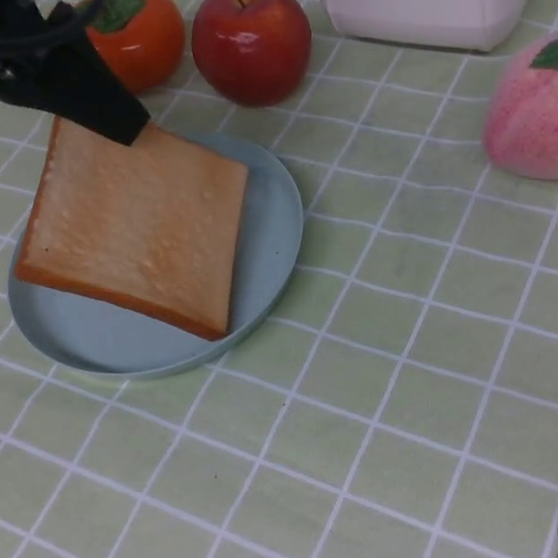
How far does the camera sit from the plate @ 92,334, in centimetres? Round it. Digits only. 49
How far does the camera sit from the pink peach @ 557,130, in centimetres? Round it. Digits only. 43
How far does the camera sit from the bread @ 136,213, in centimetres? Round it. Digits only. 45
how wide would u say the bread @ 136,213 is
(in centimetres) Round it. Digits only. 12
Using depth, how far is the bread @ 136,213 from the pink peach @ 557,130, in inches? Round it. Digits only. 9
